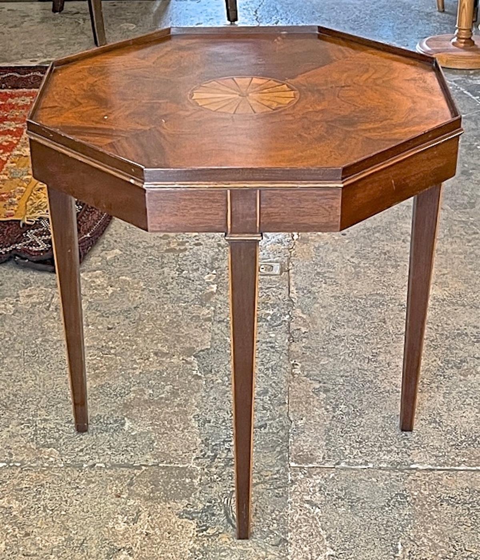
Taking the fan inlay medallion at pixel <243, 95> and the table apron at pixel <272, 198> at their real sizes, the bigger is the table apron.
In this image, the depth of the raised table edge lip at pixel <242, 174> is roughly 2.01m.
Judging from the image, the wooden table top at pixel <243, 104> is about 0.65m long.
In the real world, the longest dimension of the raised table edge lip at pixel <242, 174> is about 0.63m.
